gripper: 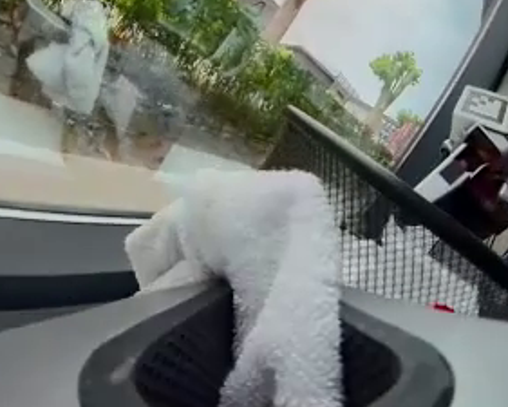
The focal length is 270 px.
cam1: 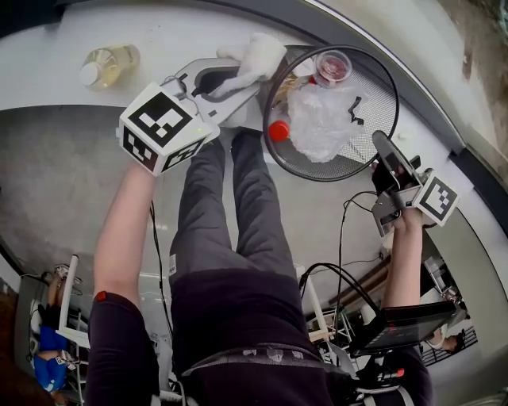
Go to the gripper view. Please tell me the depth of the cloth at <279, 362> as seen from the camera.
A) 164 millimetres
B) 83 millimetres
B
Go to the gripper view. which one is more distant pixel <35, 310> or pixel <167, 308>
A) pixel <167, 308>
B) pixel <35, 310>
B
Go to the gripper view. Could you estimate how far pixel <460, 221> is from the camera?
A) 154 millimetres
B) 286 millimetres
B
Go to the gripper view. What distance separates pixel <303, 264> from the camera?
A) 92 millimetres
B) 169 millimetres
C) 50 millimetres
A
